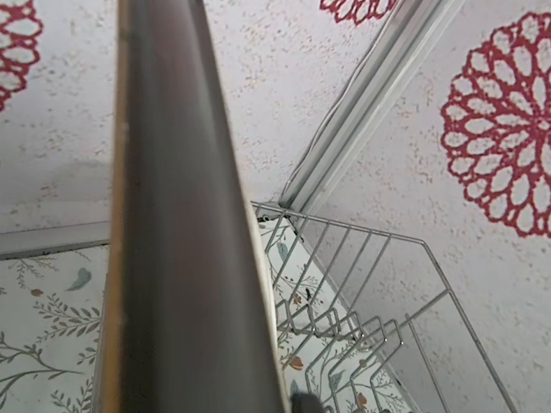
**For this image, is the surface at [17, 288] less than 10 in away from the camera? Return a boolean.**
false

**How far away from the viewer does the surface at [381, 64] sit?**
Measured from the camera, the surface at [381, 64] is 546 mm away.

